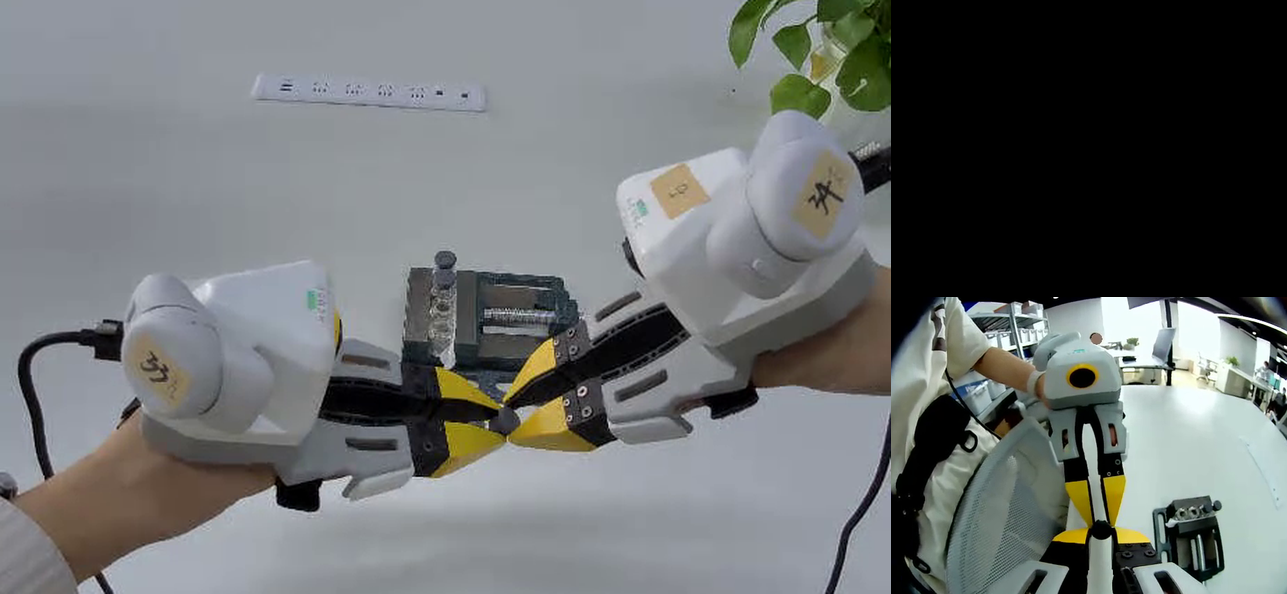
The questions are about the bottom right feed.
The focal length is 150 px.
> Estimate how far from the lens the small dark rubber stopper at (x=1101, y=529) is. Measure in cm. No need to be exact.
11 centimeters
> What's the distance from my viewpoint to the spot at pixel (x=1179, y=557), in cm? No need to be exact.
14 centimeters
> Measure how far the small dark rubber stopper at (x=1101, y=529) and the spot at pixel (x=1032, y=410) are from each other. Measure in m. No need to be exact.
1.55 meters
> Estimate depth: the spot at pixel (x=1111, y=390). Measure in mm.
133 millimeters
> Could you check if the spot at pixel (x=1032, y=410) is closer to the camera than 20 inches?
nope
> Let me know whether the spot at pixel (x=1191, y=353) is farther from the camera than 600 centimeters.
nope
